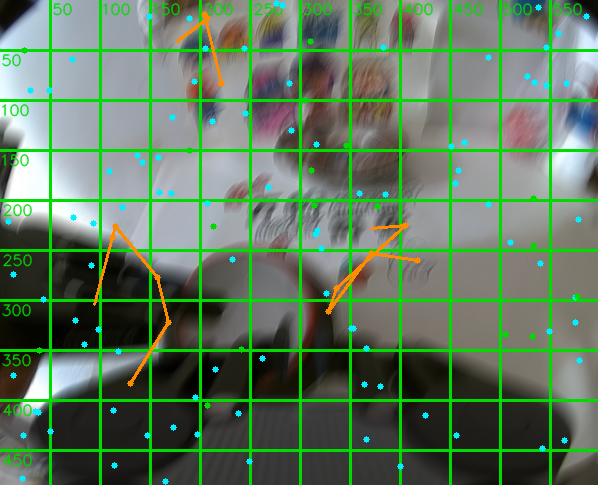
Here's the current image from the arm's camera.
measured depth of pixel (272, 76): 325mm.
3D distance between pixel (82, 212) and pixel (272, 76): 529mm.
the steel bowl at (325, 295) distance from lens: 170mm.
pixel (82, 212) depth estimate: 497mm.
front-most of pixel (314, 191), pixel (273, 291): Pixel (273, 291).
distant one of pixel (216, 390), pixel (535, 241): Pixel (535, 241).
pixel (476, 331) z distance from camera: 196mm.
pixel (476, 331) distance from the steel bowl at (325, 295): 141mm.
